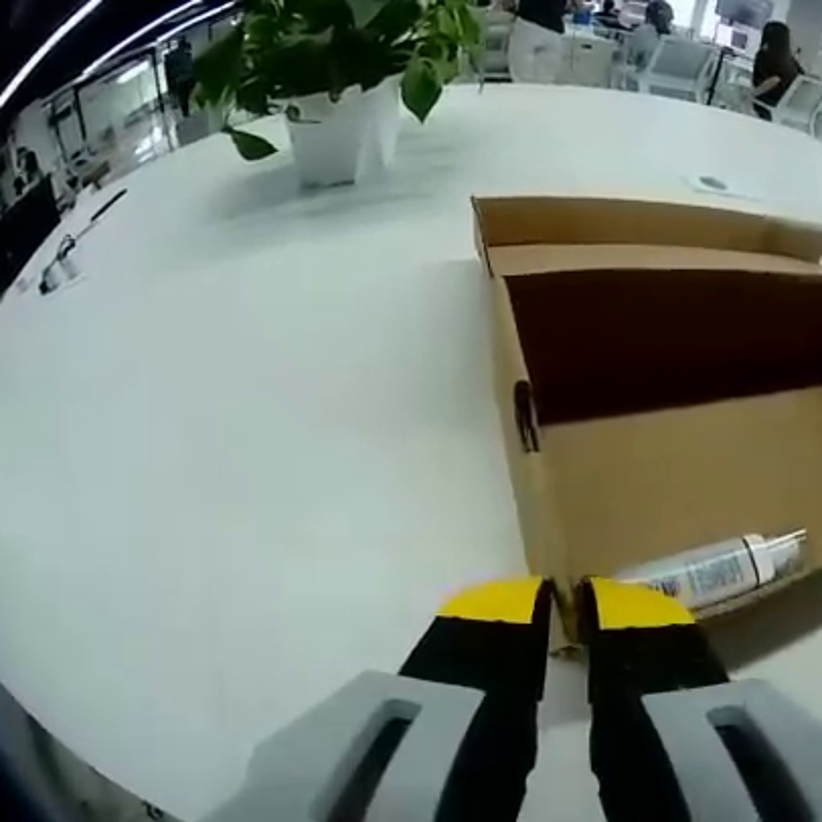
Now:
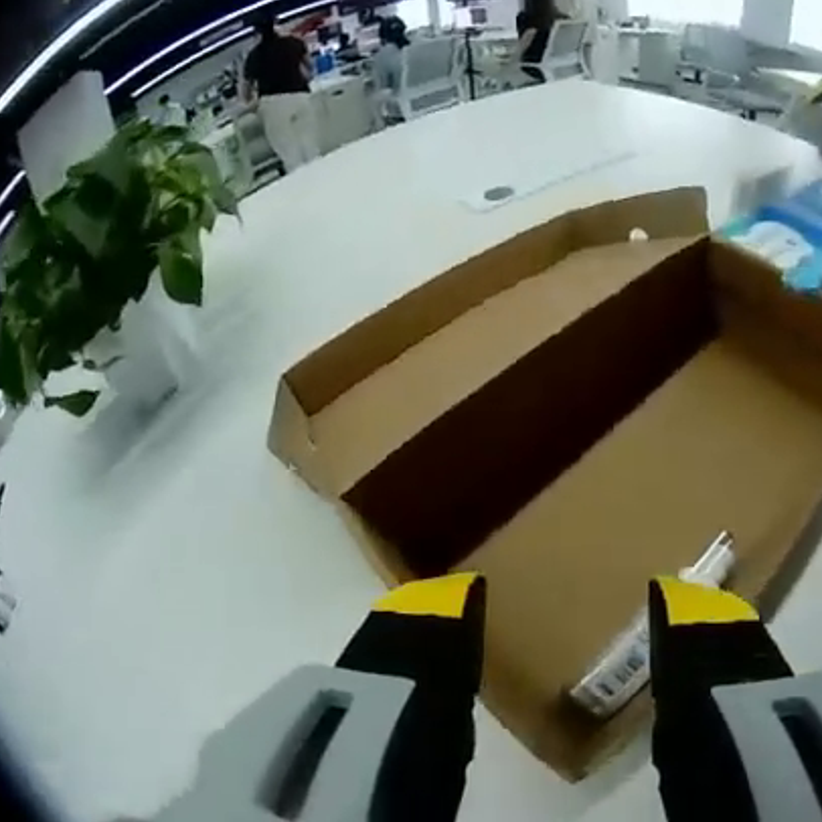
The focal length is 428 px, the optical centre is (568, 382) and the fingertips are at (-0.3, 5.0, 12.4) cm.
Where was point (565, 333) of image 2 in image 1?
[748, 276]
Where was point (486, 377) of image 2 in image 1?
[675, 267]
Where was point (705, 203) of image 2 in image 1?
out of view
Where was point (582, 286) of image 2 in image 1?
[768, 265]
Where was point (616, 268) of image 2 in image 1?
[803, 266]
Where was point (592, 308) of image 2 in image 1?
[774, 273]
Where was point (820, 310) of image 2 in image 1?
out of view
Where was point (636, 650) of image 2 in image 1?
[672, 580]
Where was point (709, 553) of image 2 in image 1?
[784, 539]
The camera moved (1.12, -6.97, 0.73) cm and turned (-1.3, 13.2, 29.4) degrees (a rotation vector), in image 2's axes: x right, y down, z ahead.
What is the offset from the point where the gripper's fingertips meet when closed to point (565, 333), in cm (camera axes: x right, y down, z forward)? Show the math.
In image 1: (748, 276)
Lens distortion: too large to triangulate
Estimated depth ≈ 23.2 cm
Right of the camera = (x - centre x) × depth / focal length = (565 - 568) × 23.2 / 428 = -0.2 cm
Down from the camera = (y - centre y) × depth / focal length = (333 - 382) × 23.2 / 428 = -2.7 cm
Offset = (right, down, depth) - fingertips = (-0.2, -2.7, 23.2) - (-0.3, 5.0, 12.4) = (0.1, -7.7, 10.8) cm
Between the fingers? no
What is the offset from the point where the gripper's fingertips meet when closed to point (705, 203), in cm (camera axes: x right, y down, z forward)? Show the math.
In image 1: out of view, so can't triangulate
Estimated depth ≈ 28.4 cm
Right of the camera ≈ 10.1 cm
Down from the camera ≈ -13.2 cm
Offset = (right, down, depth) - fingertips = (10.1, -13.2, 28.4) - (-0.3, 5.0, 12.4) = (10.4, -18.2, 16.0) cm
Between the fingers? no
